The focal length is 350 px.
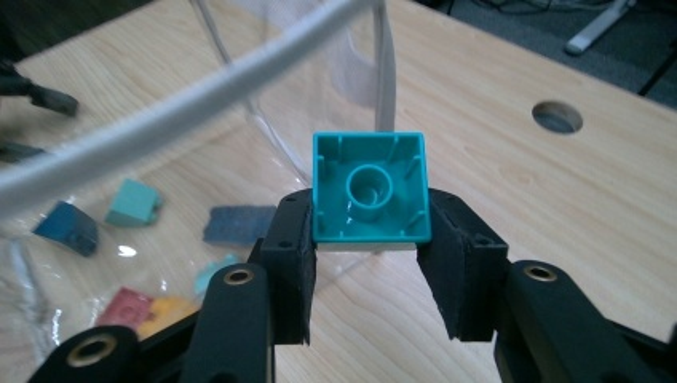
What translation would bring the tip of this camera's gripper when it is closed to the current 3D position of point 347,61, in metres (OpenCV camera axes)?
(-0.004, -0.067, 0.048)

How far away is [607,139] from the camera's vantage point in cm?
34.0

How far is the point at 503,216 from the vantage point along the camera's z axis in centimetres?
29.7

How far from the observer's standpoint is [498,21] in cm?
156.9

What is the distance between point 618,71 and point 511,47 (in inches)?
51.95

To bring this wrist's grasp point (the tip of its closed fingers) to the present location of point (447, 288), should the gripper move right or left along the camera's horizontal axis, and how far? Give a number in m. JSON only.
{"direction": "right", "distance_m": 0.017}

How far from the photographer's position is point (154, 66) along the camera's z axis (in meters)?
0.434

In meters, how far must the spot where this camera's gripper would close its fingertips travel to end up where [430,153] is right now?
0.244

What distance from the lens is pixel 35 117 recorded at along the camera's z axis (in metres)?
0.390

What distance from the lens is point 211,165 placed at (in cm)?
34.0

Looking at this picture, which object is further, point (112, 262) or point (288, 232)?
point (112, 262)

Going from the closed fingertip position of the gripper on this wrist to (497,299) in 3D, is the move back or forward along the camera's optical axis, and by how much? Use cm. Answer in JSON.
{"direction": "back", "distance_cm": 4.0}

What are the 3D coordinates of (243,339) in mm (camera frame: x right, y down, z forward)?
(-14, 22, 52)

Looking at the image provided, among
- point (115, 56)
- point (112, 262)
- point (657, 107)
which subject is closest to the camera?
point (112, 262)

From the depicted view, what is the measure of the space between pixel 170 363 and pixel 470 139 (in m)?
0.338

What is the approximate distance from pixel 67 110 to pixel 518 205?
0.474m

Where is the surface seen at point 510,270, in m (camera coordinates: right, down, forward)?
(0.034, 0.016, 0.069)

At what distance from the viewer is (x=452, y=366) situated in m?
0.235

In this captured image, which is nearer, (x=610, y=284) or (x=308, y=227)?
(x=308, y=227)

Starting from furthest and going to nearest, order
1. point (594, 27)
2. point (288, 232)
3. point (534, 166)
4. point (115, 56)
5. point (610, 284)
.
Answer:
point (594, 27)
point (115, 56)
point (534, 166)
point (610, 284)
point (288, 232)

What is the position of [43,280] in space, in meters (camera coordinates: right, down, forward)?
(-0.240, 0.072, 0.281)

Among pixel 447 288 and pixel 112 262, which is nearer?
pixel 447 288

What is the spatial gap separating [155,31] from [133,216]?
0.319 meters

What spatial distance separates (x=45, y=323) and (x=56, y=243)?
6.0 cm

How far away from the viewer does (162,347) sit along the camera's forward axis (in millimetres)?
60

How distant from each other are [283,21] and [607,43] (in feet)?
5.832

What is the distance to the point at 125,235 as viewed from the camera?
0.986 feet
